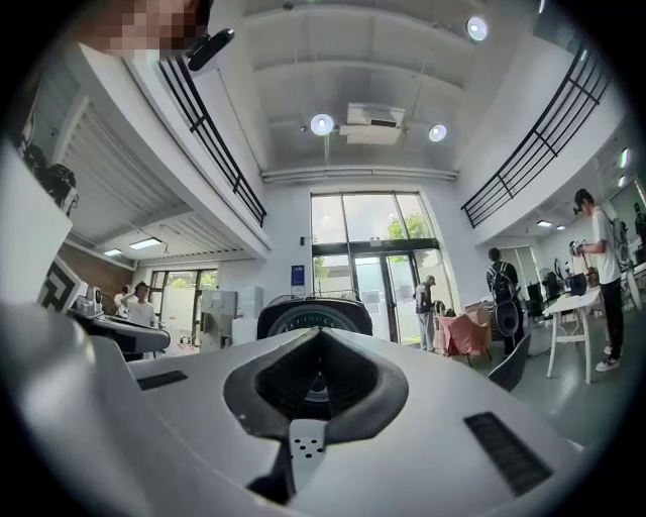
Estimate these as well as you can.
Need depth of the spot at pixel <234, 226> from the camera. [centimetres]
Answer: about 220.6 cm
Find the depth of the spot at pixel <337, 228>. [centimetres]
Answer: about 399.4 cm
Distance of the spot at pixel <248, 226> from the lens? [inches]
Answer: about 102.9 in
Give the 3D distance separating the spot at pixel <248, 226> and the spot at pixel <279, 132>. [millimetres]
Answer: about 3102 mm
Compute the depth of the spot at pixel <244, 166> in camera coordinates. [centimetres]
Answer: about 298.2 cm
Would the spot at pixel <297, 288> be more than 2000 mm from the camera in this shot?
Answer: yes
